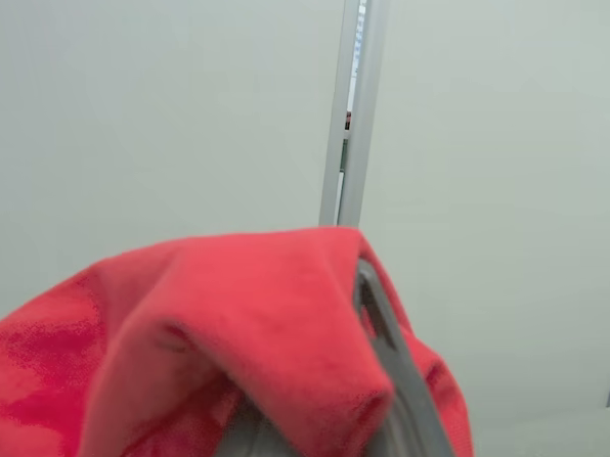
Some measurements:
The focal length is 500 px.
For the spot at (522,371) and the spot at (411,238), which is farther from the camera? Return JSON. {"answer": "spot at (522,371)"}
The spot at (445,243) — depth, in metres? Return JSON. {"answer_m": 0.990}
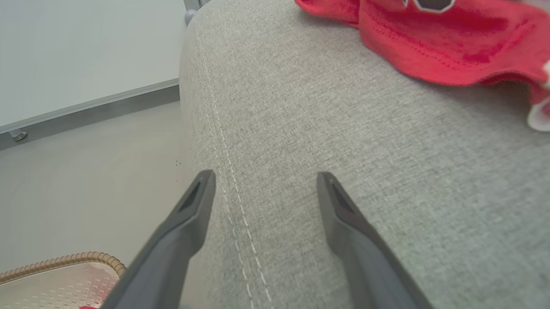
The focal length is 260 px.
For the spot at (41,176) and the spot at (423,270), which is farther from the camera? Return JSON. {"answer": "spot at (41,176)"}
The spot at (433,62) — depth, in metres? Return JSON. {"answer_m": 0.123}
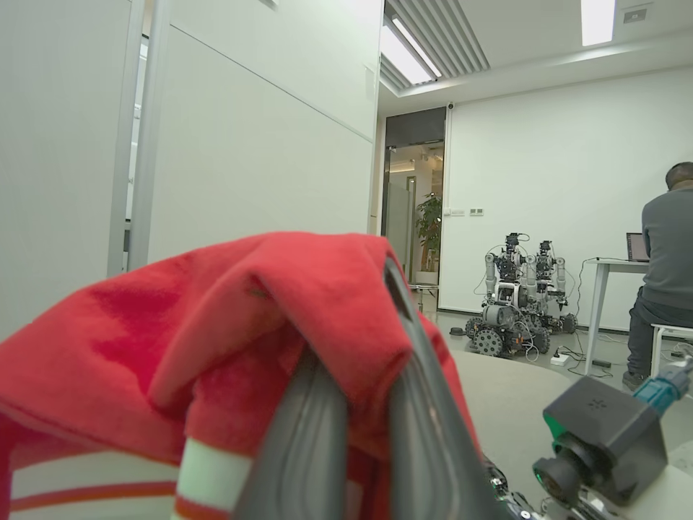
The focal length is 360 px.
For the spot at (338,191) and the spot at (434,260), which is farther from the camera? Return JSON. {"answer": "spot at (434,260)"}
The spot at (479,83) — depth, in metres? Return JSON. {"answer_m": 3.619}
